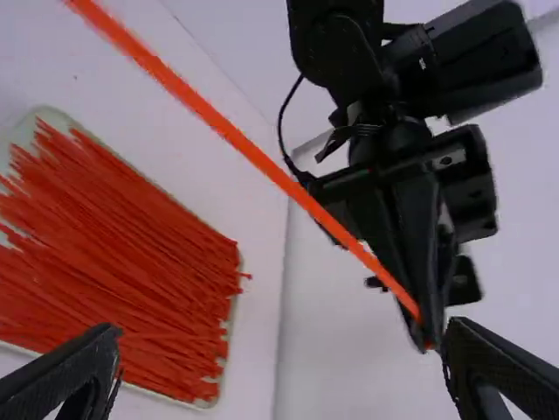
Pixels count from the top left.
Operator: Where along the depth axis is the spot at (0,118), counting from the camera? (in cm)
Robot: Approximately 36.6 centimeters.
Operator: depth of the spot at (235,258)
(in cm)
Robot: Depth: 59.3 centimeters.
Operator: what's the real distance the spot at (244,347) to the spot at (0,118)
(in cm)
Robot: 43.9 centimeters or so.
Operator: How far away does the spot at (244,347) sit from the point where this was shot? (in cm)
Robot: Around 54.8 centimeters.
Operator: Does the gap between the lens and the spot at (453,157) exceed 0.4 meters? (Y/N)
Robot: N.
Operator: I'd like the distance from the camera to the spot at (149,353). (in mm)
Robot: It's 401 millimeters away.
